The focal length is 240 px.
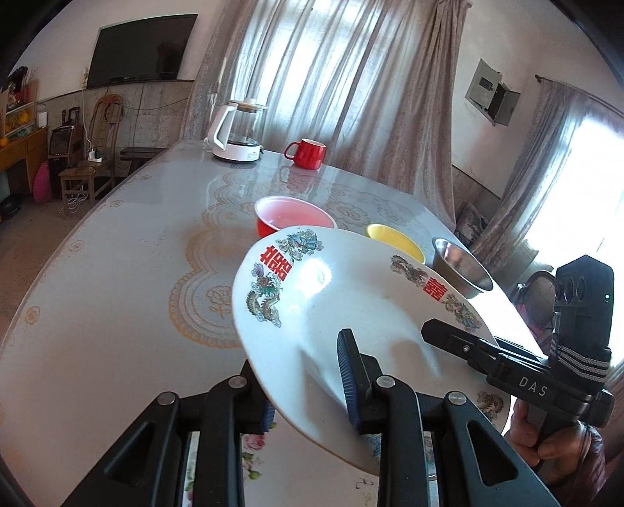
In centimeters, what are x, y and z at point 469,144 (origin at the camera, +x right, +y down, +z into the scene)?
(171.1, -136.8, 187.8)

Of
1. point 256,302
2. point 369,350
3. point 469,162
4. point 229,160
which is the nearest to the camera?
point 256,302

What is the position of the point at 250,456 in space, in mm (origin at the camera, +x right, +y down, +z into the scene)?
(-42, 131, 129)

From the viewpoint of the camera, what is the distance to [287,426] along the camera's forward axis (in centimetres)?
15.5

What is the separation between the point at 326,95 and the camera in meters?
1.433

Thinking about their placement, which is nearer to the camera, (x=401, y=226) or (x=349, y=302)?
(x=349, y=302)

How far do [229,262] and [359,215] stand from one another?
0.353 meters

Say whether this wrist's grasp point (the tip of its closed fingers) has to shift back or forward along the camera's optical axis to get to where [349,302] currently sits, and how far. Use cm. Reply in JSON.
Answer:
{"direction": "forward", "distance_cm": 3.9}

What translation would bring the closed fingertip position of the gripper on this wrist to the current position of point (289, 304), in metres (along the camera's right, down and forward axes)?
(-0.011, -0.017, 0.004)

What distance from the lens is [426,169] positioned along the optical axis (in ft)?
5.538

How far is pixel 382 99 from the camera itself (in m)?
1.424

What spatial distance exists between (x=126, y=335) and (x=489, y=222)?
2816mm

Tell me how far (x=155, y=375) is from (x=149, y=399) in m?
0.022

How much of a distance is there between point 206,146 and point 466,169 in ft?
8.689

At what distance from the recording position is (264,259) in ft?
0.438

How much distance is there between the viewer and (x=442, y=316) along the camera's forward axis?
7.02 inches

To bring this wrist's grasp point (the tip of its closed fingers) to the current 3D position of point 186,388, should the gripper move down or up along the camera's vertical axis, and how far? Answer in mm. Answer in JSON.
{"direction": "down", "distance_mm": 58}

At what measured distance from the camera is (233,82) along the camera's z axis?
1.269 m

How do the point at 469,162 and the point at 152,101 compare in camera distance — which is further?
the point at 469,162

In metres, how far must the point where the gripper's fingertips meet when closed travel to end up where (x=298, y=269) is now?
0.045

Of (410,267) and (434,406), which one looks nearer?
(434,406)

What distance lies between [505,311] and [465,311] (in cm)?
46.5

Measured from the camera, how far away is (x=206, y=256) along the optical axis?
0.277 meters

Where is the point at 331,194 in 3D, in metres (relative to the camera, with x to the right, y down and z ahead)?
(0.053, -0.195, 0.582)

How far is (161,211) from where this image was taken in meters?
0.314

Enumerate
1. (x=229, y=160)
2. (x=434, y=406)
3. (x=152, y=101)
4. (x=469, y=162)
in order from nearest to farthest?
(x=434, y=406) → (x=229, y=160) → (x=152, y=101) → (x=469, y=162)

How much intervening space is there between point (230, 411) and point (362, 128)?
1991 mm
